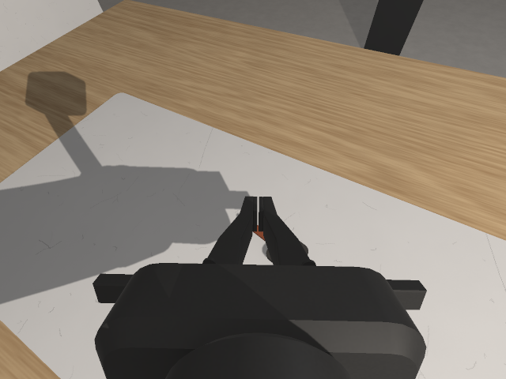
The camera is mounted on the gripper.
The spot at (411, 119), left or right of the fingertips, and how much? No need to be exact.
15 centimeters right, more or less.

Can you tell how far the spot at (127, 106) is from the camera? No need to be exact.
The depth is 28 centimeters.

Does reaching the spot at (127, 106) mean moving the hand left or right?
Easy: left.

